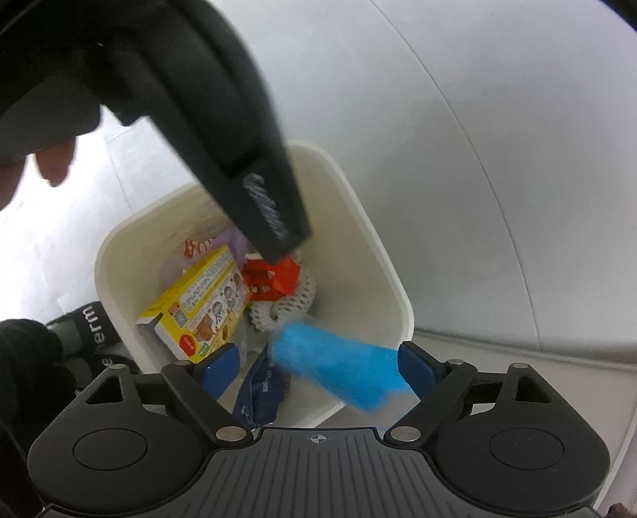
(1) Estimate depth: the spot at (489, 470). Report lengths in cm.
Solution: Maybe 4.2 centimeters.
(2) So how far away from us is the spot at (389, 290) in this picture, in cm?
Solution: It's 23.5 centimeters away.
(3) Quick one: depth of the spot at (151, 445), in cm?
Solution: Close to 4.8 centimeters.
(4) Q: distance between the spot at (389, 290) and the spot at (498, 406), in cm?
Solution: Estimated: 17.6 centimeters.
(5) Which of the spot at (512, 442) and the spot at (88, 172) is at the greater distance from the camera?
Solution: It's the spot at (88, 172).
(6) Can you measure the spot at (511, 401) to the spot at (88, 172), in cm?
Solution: About 84.5 centimeters.
